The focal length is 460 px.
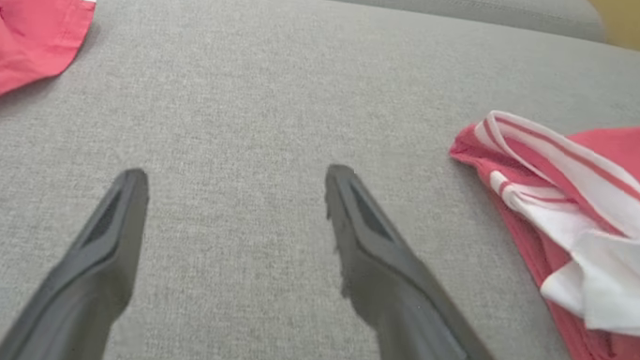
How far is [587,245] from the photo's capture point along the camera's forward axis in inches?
8.18

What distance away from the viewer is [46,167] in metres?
0.204

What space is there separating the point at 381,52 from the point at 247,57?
11.1 centimetres

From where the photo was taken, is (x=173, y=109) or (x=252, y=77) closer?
(x=173, y=109)

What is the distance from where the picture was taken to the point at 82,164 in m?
0.211

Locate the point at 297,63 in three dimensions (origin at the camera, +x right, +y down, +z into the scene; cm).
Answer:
(-1.6, -8.4, 32.5)

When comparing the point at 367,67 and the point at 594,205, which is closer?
the point at 594,205

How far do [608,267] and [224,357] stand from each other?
15.5cm

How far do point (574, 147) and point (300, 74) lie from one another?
0.163 metres

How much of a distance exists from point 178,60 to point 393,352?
0.862 feet

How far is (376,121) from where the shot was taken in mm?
293

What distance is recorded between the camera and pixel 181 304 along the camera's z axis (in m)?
0.182

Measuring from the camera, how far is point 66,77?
0.252 m

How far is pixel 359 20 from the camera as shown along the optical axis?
1.369ft

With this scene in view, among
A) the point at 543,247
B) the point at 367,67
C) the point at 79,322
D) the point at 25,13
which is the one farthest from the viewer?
the point at 367,67

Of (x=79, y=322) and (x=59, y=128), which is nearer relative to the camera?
(x=79, y=322)

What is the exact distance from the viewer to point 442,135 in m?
0.300

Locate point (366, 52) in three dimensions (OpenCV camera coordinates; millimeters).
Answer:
(36, -99, 360)

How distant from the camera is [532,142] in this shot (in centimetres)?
24.1

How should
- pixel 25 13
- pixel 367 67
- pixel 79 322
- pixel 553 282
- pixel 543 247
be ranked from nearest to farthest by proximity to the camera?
1. pixel 79 322
2. pixel 553 282
3. pixel 543 247
4. pixel 25 13
5. pixel 367 67

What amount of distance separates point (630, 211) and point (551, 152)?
0.039 m

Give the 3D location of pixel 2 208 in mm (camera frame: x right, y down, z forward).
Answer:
(-141, 14, 183)

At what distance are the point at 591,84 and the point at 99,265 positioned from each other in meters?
0.432
